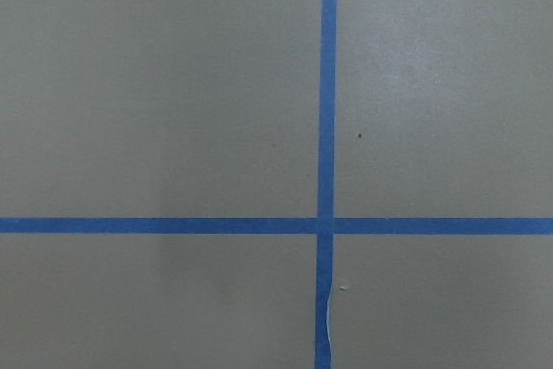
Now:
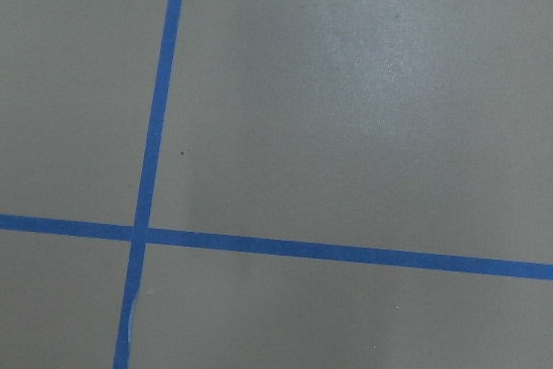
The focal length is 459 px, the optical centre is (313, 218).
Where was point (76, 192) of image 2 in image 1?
[251, 188]
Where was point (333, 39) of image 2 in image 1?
[503, 3]
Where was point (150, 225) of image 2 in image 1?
[335, 215]
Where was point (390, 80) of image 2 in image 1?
out of view
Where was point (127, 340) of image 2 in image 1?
[327, 340]
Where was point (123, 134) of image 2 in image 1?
[294, 123]
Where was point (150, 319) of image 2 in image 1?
[349, 316]
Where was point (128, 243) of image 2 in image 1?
[314, 236]
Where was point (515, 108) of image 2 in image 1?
out of view
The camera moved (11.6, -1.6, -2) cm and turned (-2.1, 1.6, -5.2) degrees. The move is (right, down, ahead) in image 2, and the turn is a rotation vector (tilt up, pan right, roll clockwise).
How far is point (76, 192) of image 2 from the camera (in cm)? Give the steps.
Match in image 1: (251, 188)
Lens distortion: small
Without the rotation = (251, 188) rotated by (2.1, -1.6, 5.2) degrees = (241, 165)
Shift in x = 241 - 76 = 165 px
Pixels from centre = 241 - 313 = -72 px
Depth = (focal length × move right - pixels from centre × move ahead) / shift = (459 × 11.6 - (-72) × (-2)) / 165 = (5324.4 - 144) / 165 = 5180.4 / 165 = 31.4 cm
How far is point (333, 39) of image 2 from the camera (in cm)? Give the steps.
Match in image 1: (503, 3)
Lens distortion: small
Without the rotation = (503, 3) rotated by (2.1, -1.6, 5.2) degrees = (511, 3)
Shift in x = 511 - 333 = 178 px
Pixels from centre = 511 - 313 = 198 px
Depth = (focal length × move right - pixels from centre × move ahead) / shift = (459 × 11.6 - 198 × (-2)) / 178 = (5324.4 - (-396)) / 178 = 5720.4 / 178 = 32.1 cm
